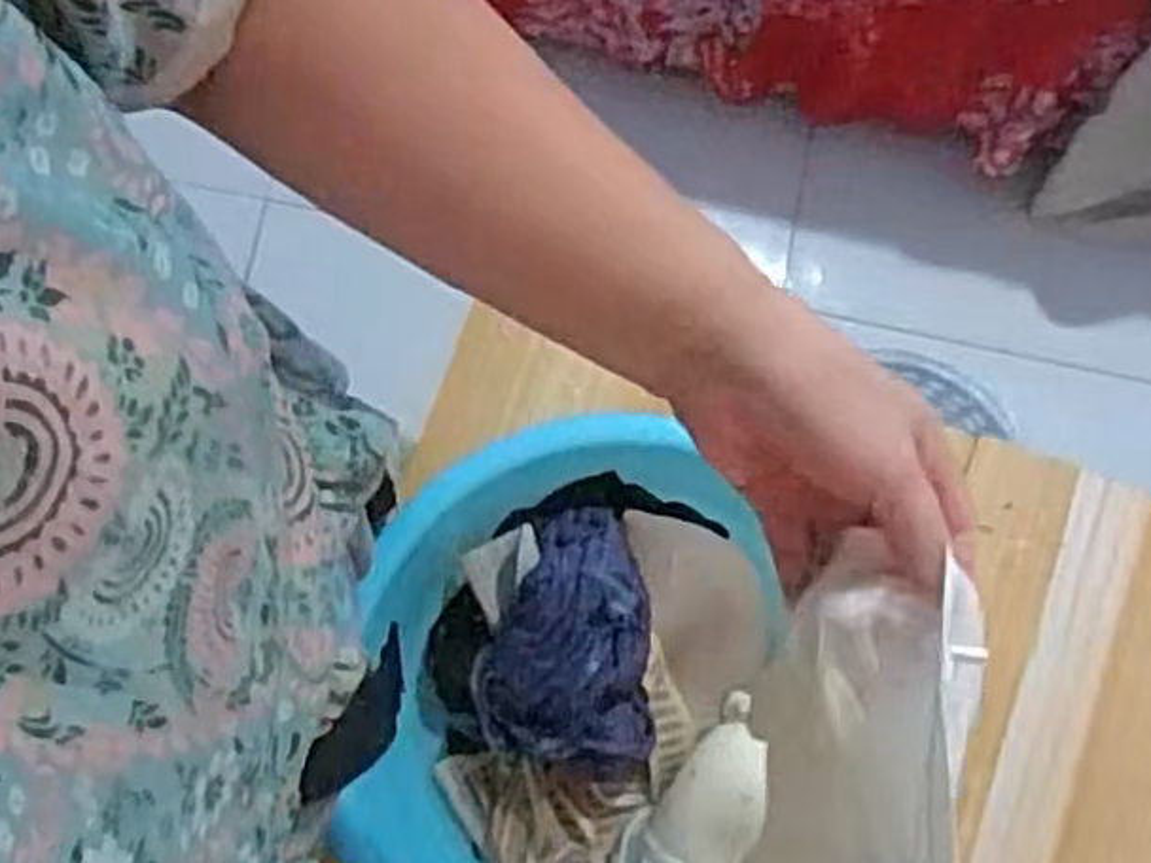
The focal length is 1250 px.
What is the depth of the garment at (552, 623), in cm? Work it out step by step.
Opposite edges: (568, 508), (568, 767)
Real span: about 15.2 cm
Span in the image = 767 - 508 = 259 px
Distance = focal length * real span / span in the image = 1250 * 15.2 / 259 = 73.4 cm
